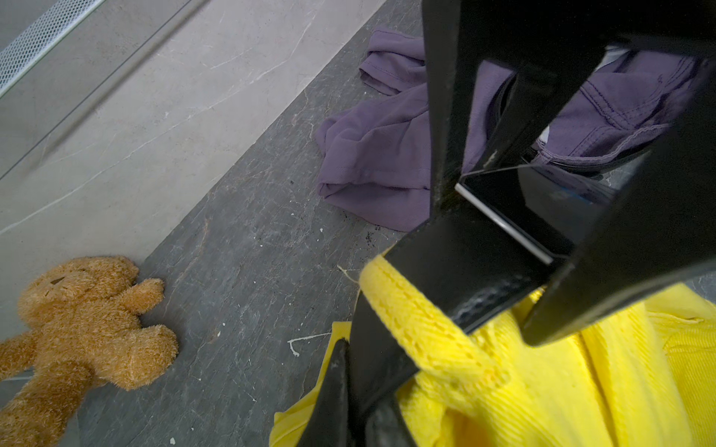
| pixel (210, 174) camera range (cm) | 54.4 |
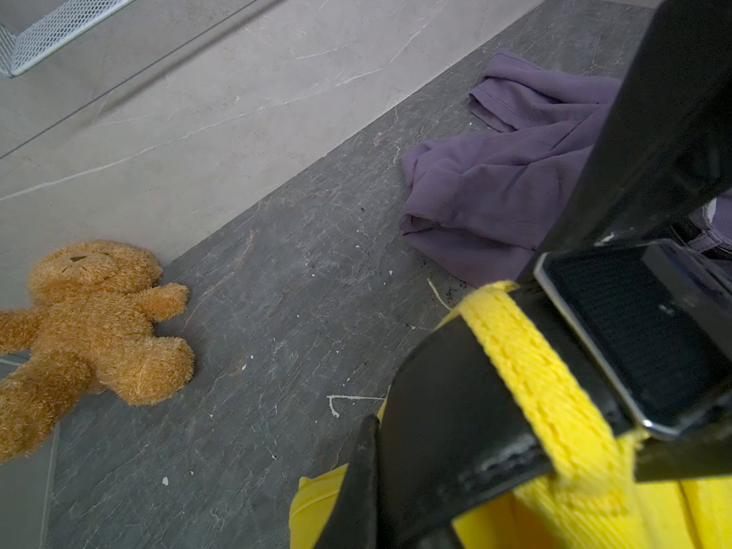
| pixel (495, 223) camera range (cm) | 34.6 |
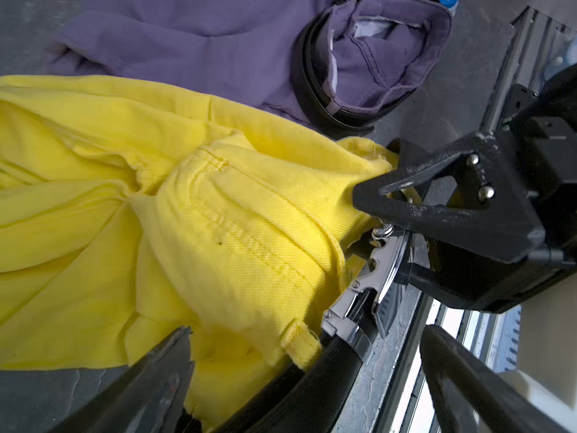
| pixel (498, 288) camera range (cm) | 12.1 |
